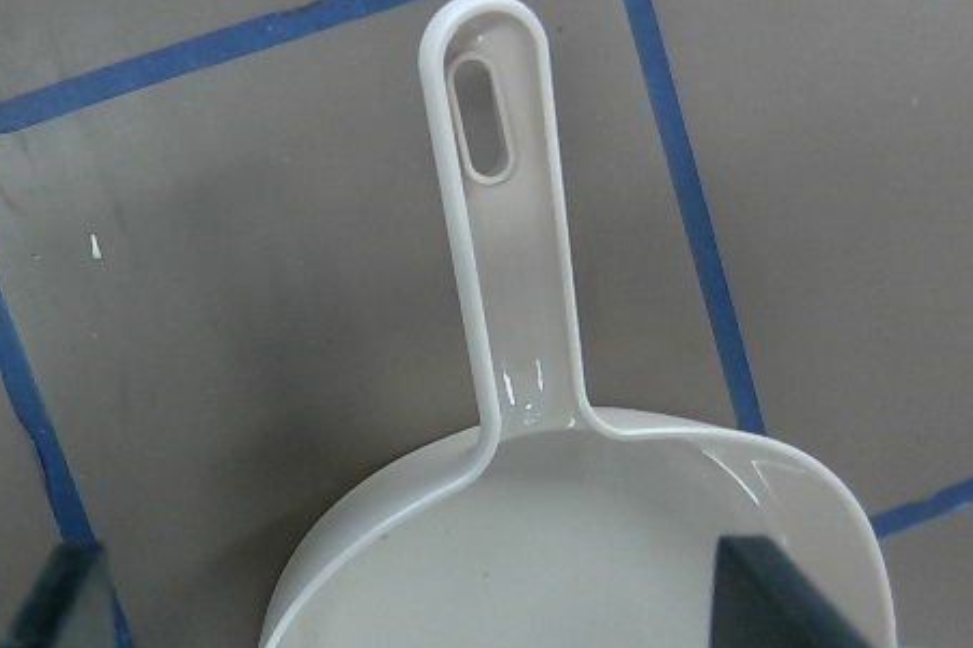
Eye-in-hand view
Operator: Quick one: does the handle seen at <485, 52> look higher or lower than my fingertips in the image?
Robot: higher
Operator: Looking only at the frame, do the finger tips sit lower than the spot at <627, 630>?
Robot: no
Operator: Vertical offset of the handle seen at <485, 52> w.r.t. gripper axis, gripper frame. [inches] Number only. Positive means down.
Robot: -3.2
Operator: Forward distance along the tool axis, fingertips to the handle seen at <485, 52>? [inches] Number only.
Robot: 5.1
